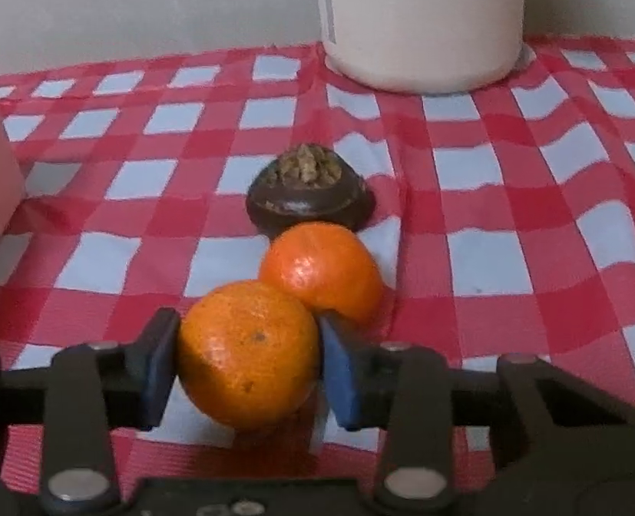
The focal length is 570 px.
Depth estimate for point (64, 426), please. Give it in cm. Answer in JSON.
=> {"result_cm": 6.9}
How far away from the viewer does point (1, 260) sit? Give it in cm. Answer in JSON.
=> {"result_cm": 22.1}
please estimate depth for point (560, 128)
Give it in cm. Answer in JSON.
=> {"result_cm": 26.0}
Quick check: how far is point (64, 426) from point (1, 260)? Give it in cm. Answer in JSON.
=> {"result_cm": 18.6}
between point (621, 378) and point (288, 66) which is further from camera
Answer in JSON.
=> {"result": "point (288, 66)"}
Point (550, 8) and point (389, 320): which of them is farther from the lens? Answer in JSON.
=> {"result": "point (550, 8)"}
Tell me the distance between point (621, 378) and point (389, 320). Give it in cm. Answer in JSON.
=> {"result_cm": 7.7}
